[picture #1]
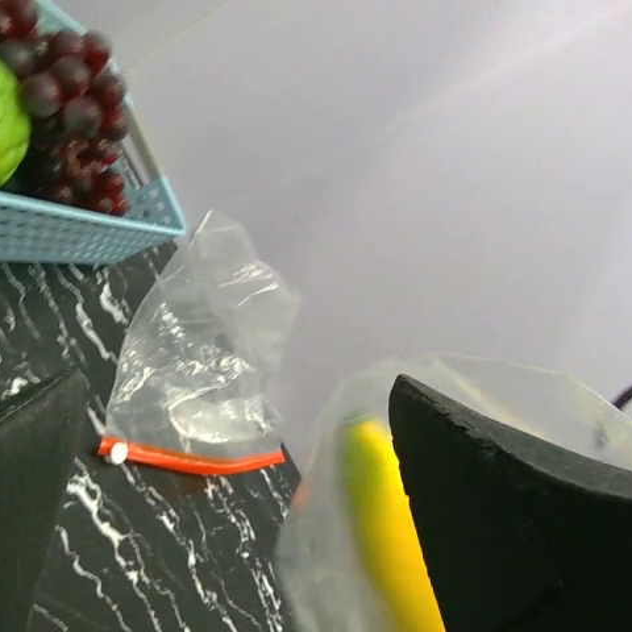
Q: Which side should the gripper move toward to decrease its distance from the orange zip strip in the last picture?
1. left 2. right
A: 1. left
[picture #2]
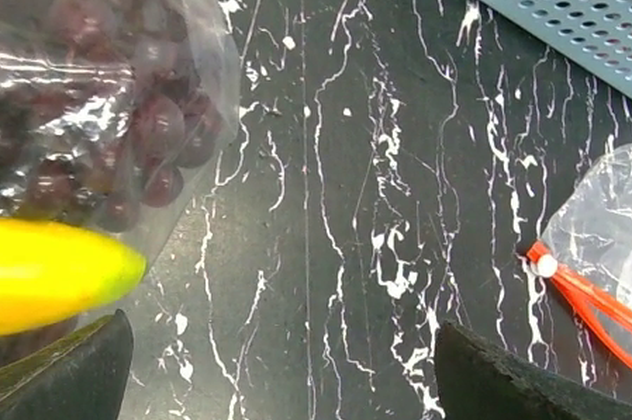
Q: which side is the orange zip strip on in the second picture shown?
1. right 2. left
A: 1. right
